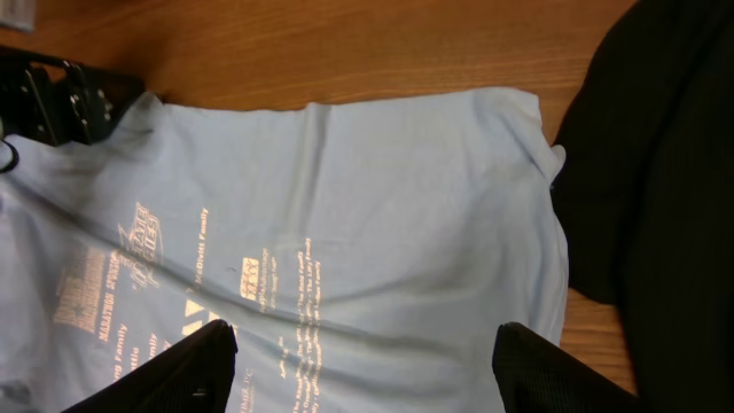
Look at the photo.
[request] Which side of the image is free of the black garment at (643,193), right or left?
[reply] Left.
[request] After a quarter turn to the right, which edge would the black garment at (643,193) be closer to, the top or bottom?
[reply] Bottom.
